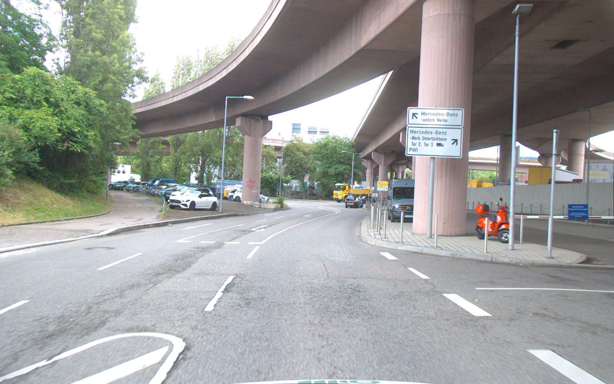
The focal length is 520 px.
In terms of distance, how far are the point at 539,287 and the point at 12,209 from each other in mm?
19423

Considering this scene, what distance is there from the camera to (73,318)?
6.35m

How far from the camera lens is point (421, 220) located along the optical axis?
64.0 feet

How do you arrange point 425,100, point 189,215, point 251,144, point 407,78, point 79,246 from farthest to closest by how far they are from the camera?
point 251,144
point 407,78
point 189,215
point 425,100
point 79,246

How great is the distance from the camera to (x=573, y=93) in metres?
49.5

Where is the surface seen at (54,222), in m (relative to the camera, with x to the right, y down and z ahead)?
(-10.41, 1.31, 20.84)

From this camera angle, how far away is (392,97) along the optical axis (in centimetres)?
5905

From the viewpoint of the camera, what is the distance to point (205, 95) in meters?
58.0

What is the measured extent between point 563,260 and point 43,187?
2251 centimetres

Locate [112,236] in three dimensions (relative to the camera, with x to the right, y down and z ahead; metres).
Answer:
(-7.37, 1.67, 19.02)

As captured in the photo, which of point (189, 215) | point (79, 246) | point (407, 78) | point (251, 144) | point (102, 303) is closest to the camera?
point (102, 303)

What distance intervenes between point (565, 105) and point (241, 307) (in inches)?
2040

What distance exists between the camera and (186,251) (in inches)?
561

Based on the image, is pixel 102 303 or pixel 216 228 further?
pixel 216 228

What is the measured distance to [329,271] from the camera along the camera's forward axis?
1087cm

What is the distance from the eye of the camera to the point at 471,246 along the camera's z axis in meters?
15.4

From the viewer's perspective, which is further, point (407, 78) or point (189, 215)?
point (407, 78)

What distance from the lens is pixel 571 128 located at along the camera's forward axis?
5985 centimetres

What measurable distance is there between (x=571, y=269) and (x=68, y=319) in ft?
35.6

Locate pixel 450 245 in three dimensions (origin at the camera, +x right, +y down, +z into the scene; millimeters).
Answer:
(4113, 1610, 15384)

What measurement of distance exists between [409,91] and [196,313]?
5053cm

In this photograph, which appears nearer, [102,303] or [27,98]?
[102,303]

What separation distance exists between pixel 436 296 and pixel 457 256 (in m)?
5.96
